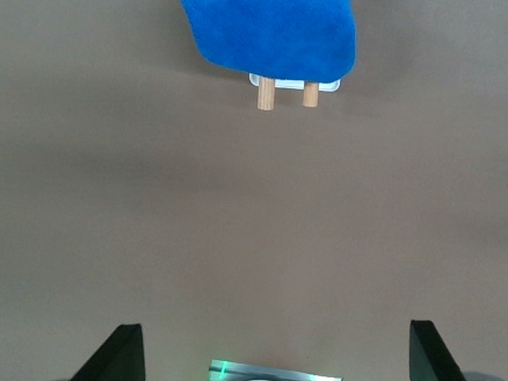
How far forward must the end effector still travel before its fingertips draw even with the rods located at [311, 94] (cm)? Leave out the unit.
28
How far off are the gripper fingertips from the towel located at [276, 21] (cm)? Leave out the unit.
26
In the wrist camera image, what side-to-side and up-down translation aligns the tool tip with the rods located at [311, 94] (cm)?
right by 1 and up by 10
